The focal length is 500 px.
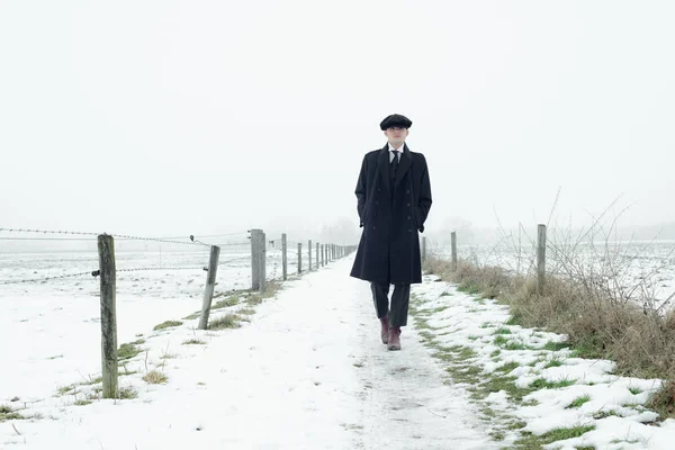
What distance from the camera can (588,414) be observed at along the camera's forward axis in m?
2.97

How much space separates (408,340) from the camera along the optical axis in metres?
6.01

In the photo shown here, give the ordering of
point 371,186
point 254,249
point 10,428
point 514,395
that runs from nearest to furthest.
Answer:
point 10,428 → point 514,395 → point 371,186 → point 254,249

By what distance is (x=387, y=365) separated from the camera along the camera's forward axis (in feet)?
15.7

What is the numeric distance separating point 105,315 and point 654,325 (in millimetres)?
3995

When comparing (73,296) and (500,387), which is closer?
(500,387)

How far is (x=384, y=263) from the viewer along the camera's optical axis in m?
5.33

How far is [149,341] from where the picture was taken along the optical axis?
5.70 m

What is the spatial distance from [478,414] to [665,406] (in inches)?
42.4

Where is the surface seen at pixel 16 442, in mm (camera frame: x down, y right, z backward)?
(1142, -1684, -2641)

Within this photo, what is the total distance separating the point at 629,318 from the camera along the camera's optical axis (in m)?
4.17

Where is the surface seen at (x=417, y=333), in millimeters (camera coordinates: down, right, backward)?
(1394, 1033, -6465)

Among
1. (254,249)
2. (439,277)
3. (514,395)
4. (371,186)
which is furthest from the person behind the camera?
(439,277)

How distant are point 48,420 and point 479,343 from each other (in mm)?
3974

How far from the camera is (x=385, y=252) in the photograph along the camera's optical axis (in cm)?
532

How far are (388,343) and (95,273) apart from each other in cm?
302

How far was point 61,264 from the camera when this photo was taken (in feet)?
112

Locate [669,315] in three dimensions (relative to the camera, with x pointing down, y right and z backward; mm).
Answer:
(704, 2583, -3912)

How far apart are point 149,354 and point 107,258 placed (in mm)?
1429

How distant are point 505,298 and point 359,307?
8.67 ft

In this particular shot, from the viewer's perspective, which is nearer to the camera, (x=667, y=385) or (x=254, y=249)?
(x=667, y=385)

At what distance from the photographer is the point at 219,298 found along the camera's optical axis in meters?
10.6

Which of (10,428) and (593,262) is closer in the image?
(10,428)
